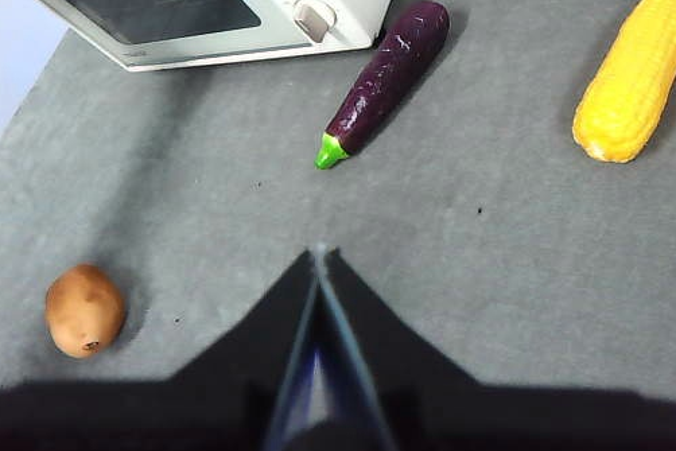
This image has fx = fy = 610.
Would rotating the camera to the right push the yellow corn cob at pixel (637,70) further from the centre of view? no
If the gripper drifted off the potato at pixel (86,311) and ended up over the yellow corn cob at pixel (637,70), which way did it drift, left or right? right
If a hand at the photo's centre retreats from the potato at pixel (86,311), does it go left or right? right
